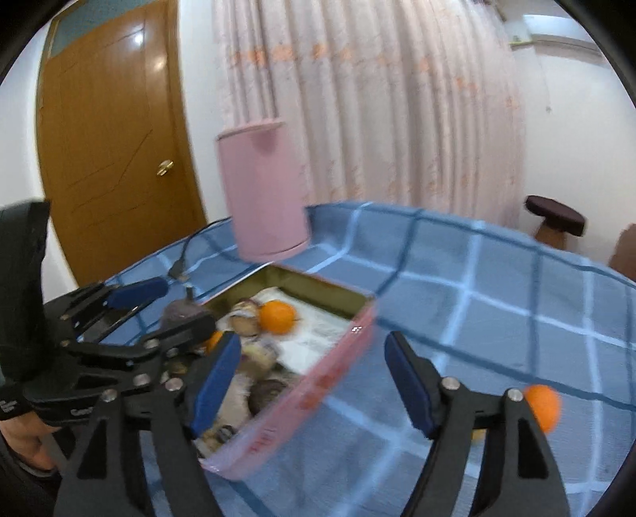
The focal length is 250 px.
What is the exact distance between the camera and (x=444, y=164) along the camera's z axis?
117.4cm

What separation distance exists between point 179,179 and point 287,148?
810mm

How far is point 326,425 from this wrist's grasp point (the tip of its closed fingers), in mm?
88

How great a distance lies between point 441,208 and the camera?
1.292 meters

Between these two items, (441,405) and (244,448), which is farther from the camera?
(244,448)

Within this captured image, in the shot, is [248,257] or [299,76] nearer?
[248,257]

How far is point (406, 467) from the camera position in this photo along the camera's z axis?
0.119 m

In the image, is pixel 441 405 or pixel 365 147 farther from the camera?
pixel 365 147

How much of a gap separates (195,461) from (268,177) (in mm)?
357

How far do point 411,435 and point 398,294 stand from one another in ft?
0.585

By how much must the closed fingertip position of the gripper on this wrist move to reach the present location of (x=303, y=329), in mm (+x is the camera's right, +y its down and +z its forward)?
(-8, 24, 126)

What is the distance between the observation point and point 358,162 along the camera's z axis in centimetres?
106.6

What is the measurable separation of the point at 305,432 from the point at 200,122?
112.3cm

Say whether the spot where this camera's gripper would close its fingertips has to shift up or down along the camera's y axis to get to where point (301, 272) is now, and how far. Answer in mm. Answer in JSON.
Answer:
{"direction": "up", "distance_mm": 36}

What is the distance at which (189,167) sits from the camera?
2.970ft

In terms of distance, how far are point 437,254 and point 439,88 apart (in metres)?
1.338

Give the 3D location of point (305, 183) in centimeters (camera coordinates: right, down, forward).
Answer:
(-2.4, -38.8, 101.5)

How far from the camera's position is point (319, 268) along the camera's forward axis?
36.1 cm

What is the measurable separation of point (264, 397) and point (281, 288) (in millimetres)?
169

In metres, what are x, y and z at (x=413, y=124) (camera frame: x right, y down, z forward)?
(0.560, -0.805, 1.058)

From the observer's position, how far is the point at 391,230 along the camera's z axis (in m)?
0.370

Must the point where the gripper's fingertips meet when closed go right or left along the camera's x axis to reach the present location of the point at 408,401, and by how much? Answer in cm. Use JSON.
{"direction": "right", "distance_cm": 3.7}

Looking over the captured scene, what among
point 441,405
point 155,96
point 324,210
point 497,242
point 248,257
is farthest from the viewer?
point 155,96

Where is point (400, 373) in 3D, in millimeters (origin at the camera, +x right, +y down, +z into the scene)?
(38, 43, 92)

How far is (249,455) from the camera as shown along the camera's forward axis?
121 millimetres

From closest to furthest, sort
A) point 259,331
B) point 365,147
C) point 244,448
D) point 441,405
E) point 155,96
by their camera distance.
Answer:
point 441,405
point 244,448
point 259,331
point 155,96
point 365,147

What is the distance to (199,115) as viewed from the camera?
31.79 inches
